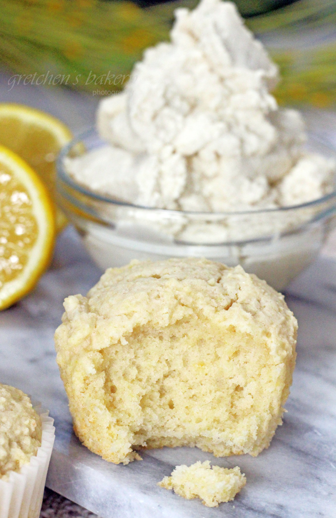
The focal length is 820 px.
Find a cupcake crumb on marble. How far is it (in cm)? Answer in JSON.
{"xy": [205, 482], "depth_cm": 22.8}
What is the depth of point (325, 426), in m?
0.26
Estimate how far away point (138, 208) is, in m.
0.29
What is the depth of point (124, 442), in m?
0.24
